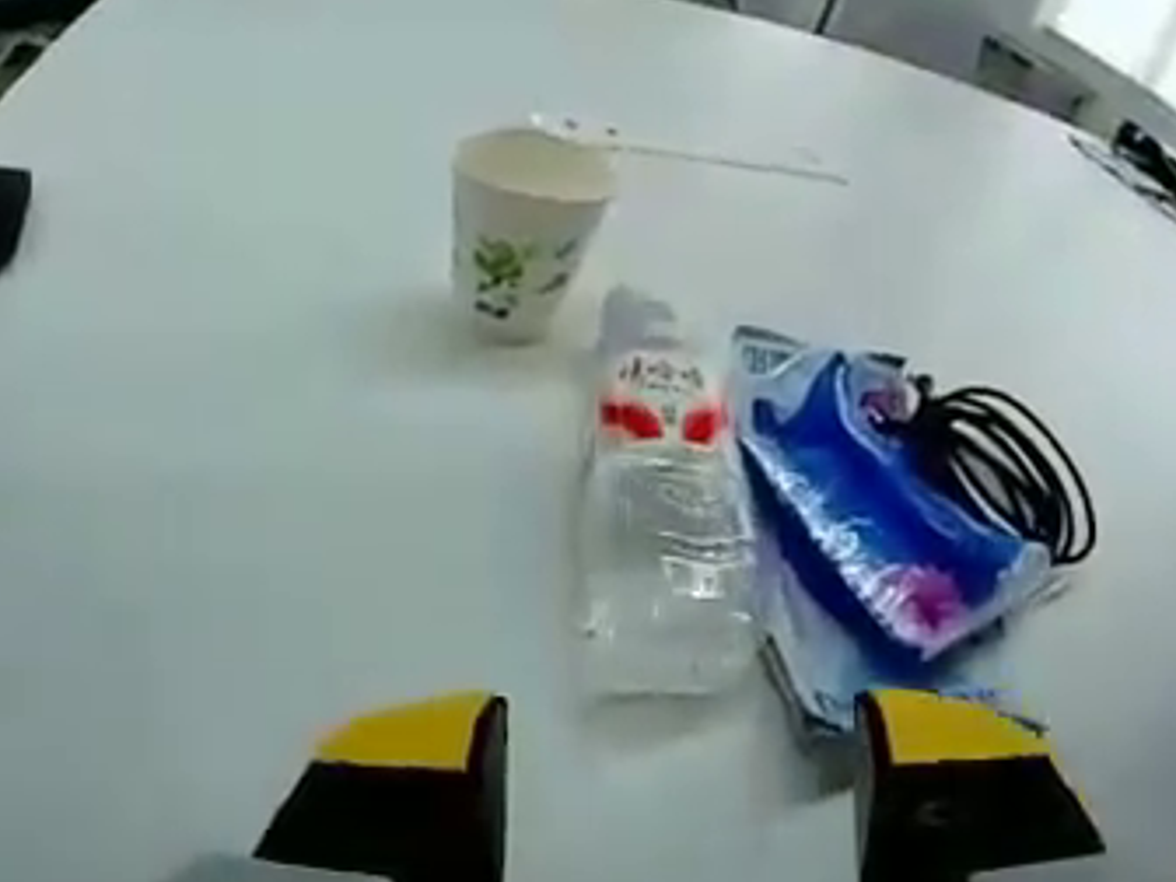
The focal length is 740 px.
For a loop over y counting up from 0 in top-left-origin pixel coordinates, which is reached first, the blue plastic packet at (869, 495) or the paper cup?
The paper cup
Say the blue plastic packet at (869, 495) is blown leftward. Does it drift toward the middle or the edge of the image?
The middle
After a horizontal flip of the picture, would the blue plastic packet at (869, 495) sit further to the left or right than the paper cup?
Left
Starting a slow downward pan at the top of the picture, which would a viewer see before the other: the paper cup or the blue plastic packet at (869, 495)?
The paper cup
